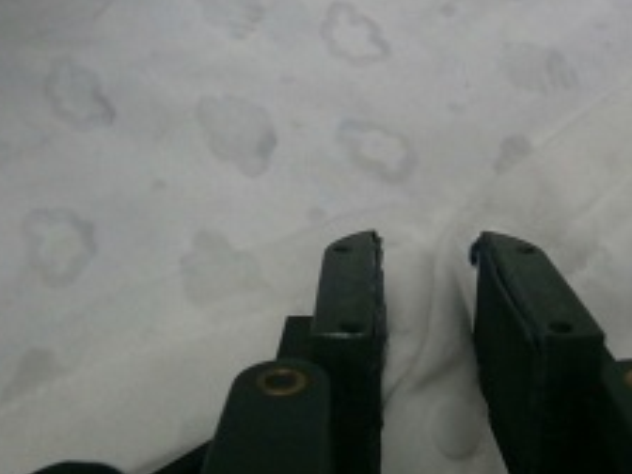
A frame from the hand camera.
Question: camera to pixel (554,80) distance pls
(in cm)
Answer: 13 centimetres

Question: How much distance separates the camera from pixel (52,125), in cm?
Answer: 12 centimetres

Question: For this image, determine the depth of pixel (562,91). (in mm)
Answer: 121 millimetres

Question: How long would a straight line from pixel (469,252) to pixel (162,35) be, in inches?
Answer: 4 inches

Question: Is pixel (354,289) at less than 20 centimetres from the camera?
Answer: Yes

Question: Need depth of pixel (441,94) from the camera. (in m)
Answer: 0.12 metres

